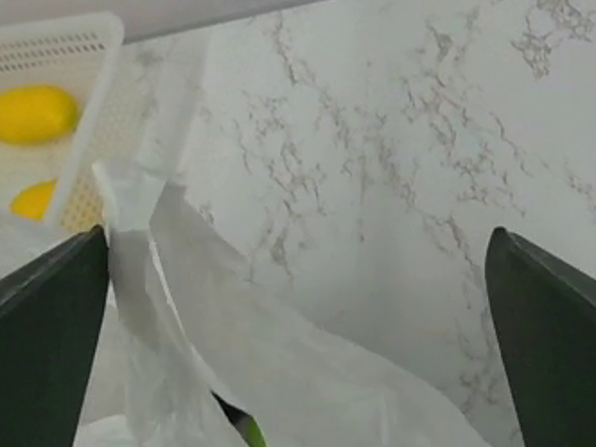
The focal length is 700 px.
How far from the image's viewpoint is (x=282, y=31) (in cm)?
70.7

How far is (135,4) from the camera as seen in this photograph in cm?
76.6

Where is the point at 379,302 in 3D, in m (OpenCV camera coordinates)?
(0.062, 0.059, 0.544)

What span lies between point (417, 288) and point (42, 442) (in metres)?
0.440

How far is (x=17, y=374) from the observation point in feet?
0.348

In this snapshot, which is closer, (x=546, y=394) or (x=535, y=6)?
(x=546, y=394)

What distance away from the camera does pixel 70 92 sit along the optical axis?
767mm

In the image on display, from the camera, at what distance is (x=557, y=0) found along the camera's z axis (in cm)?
58.7

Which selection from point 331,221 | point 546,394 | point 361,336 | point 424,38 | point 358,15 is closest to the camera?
point 546,394

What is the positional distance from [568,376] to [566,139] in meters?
0.465

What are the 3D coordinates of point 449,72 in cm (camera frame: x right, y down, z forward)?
(13.3, -13.2, 60.3)

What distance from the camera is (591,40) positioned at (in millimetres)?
559

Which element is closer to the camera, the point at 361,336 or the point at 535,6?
the point at 361,336

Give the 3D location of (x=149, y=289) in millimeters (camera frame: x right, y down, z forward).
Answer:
(-31, 14, 148)

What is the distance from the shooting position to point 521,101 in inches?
22.15

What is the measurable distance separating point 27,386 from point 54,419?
1.4 centimetres

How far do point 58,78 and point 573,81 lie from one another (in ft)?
1.740

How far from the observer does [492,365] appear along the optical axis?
0.491 meters

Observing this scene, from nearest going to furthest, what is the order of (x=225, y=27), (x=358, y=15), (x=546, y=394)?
(x=546, y=394)
(x=358, y=15)
(x=225, y=27)

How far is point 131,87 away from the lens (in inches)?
29.37

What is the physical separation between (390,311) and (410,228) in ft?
0.222

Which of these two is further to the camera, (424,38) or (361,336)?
(424,38)

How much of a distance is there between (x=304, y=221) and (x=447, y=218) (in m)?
0.123
